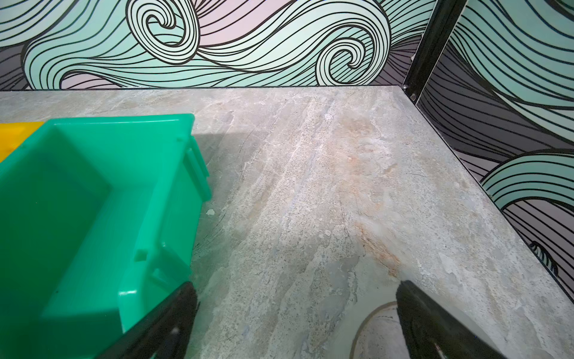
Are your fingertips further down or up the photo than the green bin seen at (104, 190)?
Down.

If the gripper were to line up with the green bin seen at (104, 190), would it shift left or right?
Left.

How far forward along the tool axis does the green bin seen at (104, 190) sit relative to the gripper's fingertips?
12.0 cm.

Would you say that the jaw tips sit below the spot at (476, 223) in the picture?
Yes.

